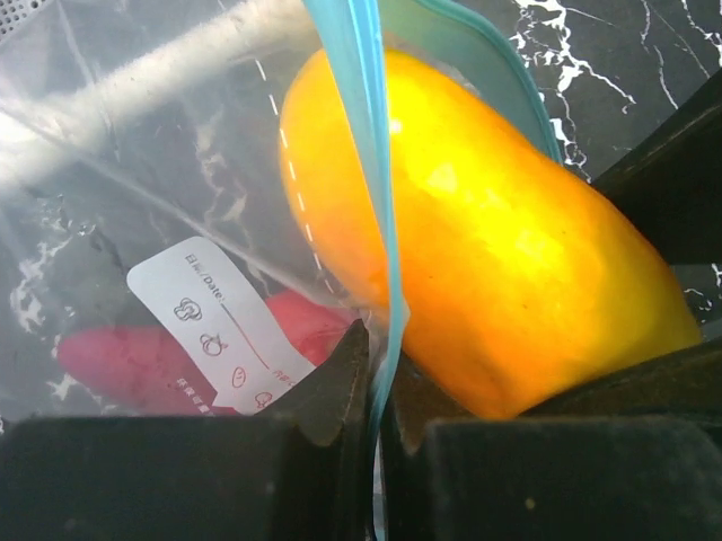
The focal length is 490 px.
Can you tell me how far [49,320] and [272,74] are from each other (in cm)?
19.2

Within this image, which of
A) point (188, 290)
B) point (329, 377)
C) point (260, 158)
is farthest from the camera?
point (260, 158)

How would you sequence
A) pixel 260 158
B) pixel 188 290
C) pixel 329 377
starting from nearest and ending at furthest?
pixel 329 377
pixel 188 290
pixel 260 158

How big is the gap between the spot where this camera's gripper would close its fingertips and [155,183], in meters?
0.20

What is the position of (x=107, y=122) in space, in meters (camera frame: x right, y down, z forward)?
(-0.142, -0.083, 0.278)

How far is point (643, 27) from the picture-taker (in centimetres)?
29.8

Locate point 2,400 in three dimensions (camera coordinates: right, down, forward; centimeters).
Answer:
(-21.0, 7.7, 29.1)

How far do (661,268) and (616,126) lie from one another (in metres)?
0.24

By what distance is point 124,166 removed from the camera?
28.3 centimetres

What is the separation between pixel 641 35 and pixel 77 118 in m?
0.34

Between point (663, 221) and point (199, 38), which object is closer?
point (663, 221)

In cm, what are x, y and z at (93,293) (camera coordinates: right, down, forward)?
(-15.3, 1.3, 28.4)

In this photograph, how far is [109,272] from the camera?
0.28 metres

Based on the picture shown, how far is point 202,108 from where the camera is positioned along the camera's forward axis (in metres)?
0.28

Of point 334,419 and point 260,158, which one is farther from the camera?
point 260,158

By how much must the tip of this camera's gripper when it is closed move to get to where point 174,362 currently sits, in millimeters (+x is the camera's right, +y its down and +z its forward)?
(-109, 33, 129)

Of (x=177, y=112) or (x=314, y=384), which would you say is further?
(x=177, y=112)

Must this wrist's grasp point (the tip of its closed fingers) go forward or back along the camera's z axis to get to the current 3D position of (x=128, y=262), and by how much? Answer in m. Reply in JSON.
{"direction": "forward", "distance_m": 0.132}

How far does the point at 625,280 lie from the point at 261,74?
0.25 metres

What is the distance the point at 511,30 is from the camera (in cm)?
29.3

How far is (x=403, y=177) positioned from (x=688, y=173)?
2.42 inches

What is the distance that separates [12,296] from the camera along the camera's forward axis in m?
0.29

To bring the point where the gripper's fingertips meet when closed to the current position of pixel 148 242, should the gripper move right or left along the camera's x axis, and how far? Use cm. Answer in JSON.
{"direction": "left", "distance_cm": 12.5}

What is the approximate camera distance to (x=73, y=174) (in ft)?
0.92

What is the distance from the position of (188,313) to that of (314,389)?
19.8cm

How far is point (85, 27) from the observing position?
273mm

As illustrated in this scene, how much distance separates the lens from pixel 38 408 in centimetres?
29.1
